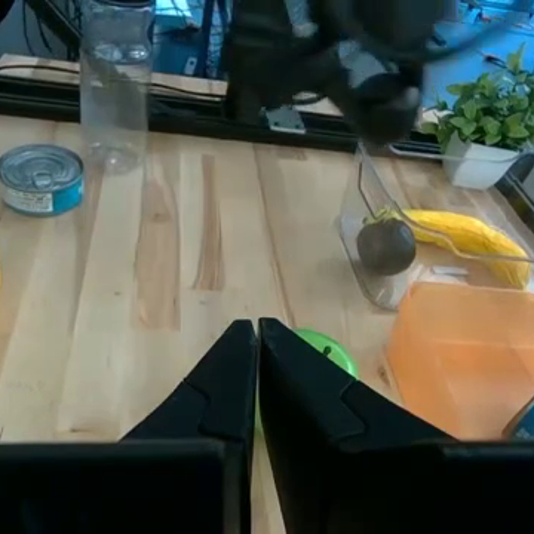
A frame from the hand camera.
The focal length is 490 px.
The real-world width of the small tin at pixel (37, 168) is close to 7.7 centimetres.
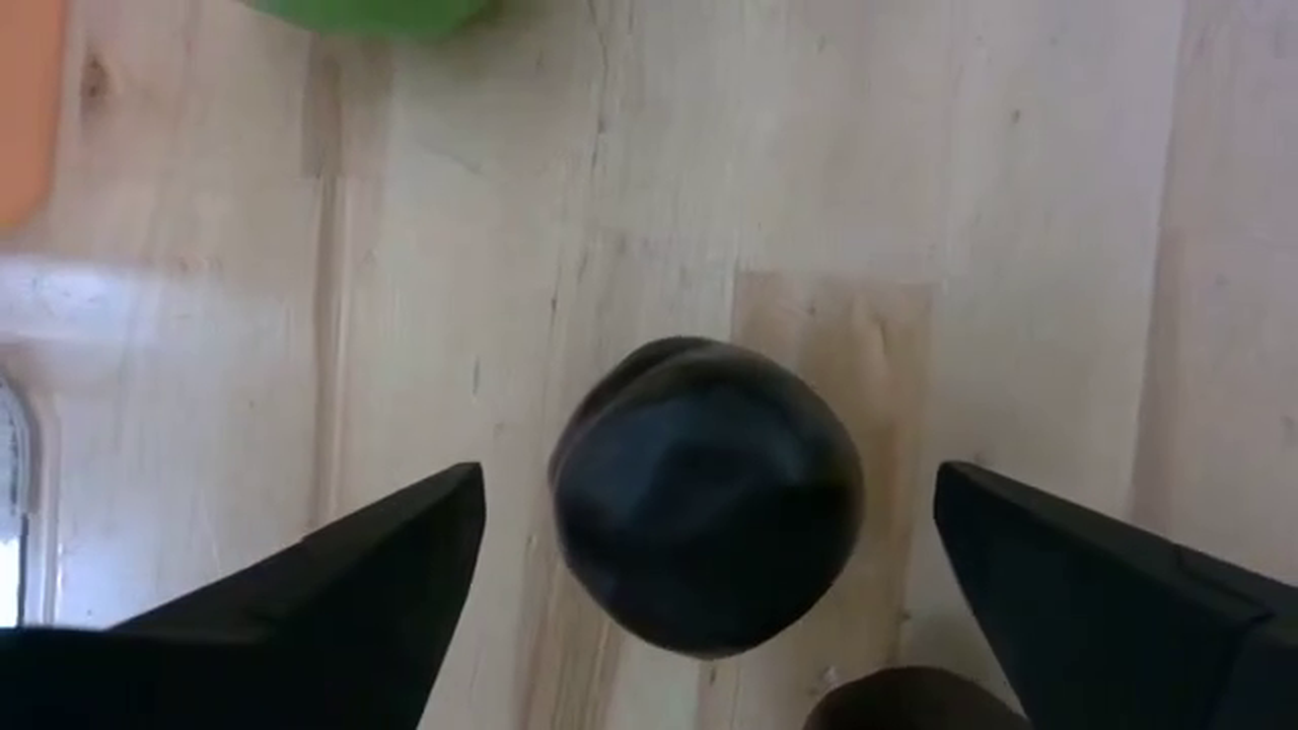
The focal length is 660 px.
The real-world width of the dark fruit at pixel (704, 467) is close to 5.2 centimetres.
